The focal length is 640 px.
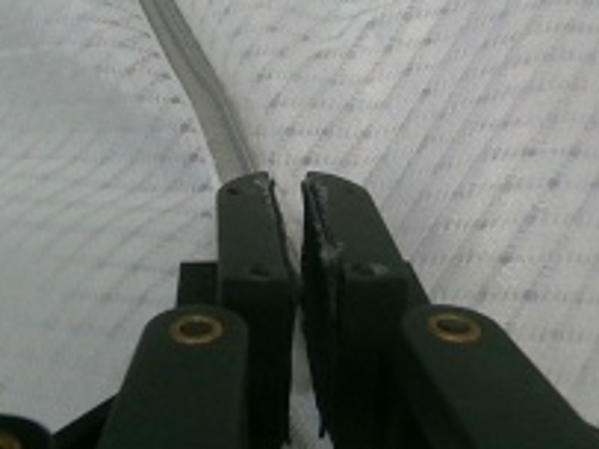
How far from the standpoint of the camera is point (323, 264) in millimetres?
85

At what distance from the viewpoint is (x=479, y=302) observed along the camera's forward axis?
12.8cm

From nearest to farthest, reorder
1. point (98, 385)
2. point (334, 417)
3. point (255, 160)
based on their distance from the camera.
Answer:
point (334, 417) → point (98, 385) → point (255, 160)

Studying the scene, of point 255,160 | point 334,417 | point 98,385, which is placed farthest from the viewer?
point 255,160

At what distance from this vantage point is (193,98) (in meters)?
0.152

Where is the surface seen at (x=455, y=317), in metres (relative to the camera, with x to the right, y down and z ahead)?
(0.018, 0.011, 0.076)

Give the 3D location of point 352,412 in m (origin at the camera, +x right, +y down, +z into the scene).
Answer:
(0.006, 0.023, 0.080)

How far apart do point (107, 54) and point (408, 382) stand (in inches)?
4.78

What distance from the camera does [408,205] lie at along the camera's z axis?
0.440 feet

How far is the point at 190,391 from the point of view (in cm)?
6.1

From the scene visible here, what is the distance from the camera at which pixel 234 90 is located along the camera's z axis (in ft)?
0.493

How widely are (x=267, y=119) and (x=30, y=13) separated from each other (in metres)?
0.076

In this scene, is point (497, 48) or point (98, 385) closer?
point (98, 385)

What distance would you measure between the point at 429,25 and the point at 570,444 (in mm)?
112

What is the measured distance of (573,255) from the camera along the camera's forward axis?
12.8 cm

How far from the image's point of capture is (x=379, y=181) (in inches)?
5.30

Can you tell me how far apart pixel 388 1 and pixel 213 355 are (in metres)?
0.115

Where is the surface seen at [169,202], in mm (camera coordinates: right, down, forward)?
(-28, -5, 137)

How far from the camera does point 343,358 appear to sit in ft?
0.259

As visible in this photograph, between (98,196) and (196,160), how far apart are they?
24 mm

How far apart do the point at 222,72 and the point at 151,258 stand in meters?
0.052

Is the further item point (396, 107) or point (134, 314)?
point (396, 107)
